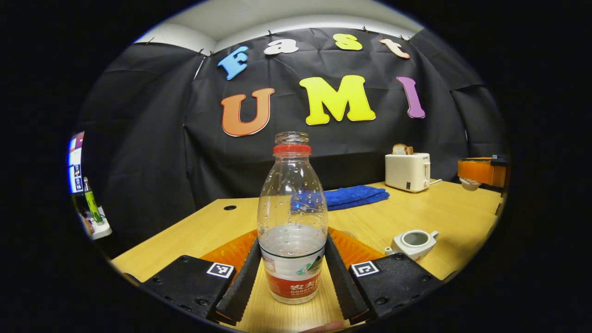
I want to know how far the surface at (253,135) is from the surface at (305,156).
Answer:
approx. 22.6 in
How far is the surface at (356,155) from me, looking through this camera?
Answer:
approx. 23.1 in
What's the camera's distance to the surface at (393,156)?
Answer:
approx. 19.5 in
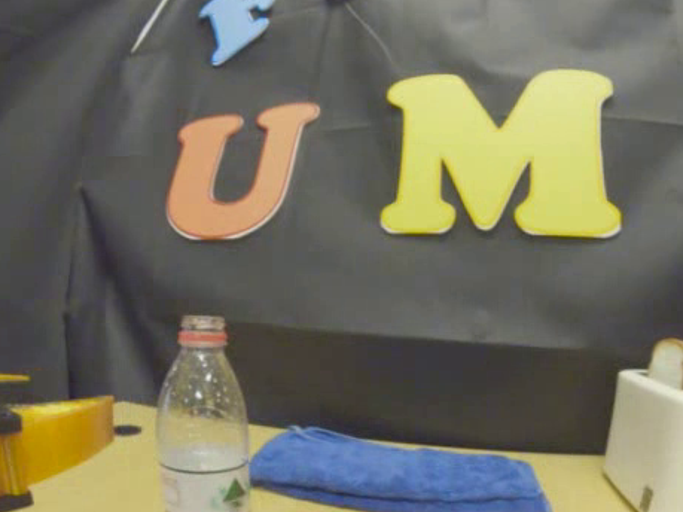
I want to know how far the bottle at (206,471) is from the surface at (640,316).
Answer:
approx. 21.7 in
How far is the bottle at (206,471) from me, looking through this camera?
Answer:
approx. 9.8 in
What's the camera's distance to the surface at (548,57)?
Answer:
approx. 26.5 in
